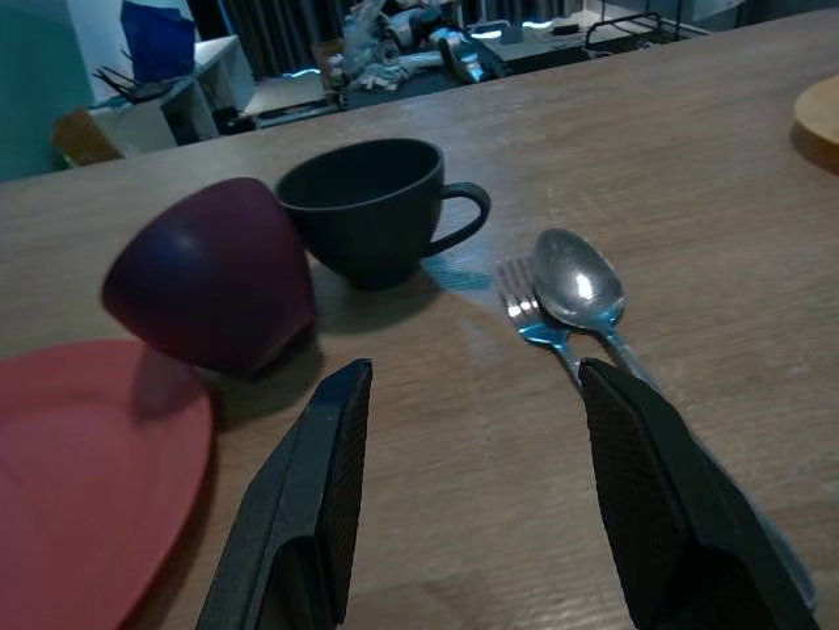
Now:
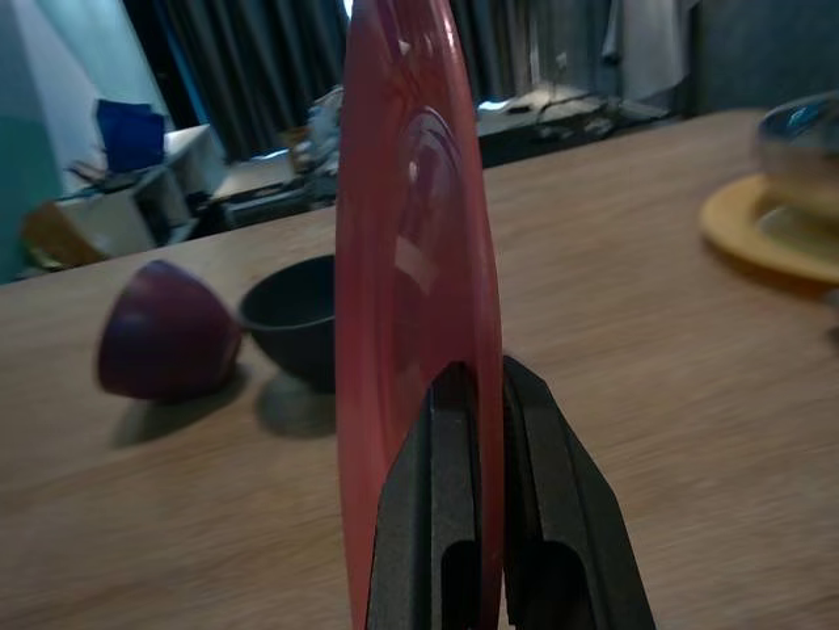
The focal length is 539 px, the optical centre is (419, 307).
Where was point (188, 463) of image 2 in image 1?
hidden
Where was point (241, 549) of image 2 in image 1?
hidden
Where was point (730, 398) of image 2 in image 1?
[827, 289]
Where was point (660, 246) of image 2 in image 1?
[741, 143]
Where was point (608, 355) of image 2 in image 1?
[686, 246]
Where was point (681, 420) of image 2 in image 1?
[770, 308]
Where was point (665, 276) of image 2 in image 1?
[748, 172]
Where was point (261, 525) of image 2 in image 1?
hidden
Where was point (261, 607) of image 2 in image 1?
hidden
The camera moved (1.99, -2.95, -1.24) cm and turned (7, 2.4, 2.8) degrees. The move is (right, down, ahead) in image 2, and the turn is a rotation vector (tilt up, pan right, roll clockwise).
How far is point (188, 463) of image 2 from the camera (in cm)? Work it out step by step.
In image 1: hidden, so can't triangulate
Depth ≈ 28.2 cm
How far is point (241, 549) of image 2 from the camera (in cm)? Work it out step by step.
In image 1: hidden, so can't triangulate
Depth ≈ 22.6 cm
